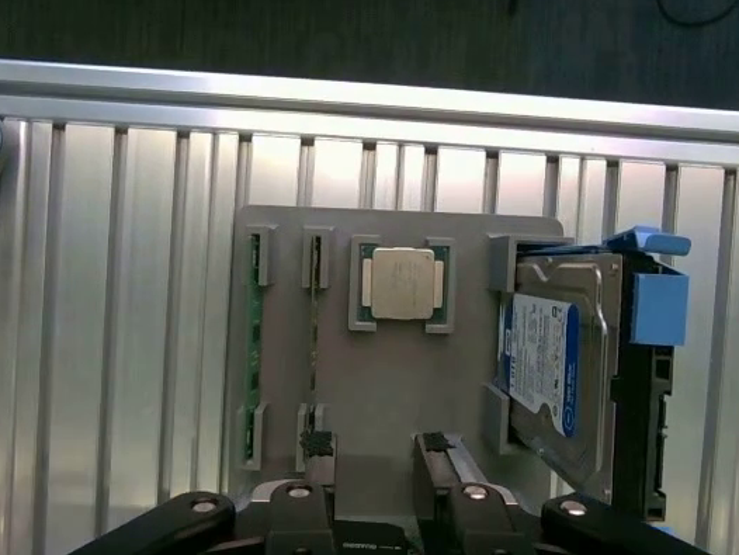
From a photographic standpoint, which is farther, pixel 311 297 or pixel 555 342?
pixel 311 297

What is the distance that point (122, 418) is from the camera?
35.0 cm

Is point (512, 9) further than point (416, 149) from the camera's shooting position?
Yes

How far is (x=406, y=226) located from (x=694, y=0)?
1302 millimetres

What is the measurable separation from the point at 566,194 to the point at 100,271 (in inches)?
12.03

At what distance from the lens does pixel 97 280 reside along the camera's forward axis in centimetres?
34.7

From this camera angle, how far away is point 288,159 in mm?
353

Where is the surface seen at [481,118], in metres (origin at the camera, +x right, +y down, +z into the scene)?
(0.073, -0.104, 0.363)

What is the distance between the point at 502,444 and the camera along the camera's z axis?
319 mm

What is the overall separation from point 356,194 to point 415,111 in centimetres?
6.6

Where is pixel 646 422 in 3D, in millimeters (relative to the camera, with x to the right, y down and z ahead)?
(104, 54, 209)

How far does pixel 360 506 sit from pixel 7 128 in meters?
0.330

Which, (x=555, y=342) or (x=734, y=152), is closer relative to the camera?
(x=555, y=342)

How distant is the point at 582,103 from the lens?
0.363m

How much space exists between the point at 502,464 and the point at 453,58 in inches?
41.41

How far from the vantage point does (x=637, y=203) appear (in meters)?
0.367

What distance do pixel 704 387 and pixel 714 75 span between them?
1.182 m

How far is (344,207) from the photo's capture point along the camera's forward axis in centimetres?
35.5

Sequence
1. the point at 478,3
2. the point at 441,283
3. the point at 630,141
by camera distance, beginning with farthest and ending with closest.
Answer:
the point at 478,3, the point at 630,141, the point at 441,283

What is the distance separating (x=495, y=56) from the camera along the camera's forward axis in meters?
1.222

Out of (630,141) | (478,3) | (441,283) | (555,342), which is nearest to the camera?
(555,342)

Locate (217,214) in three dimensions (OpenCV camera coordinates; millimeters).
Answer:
(-98, -41, 351)

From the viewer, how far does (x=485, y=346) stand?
1.166ft
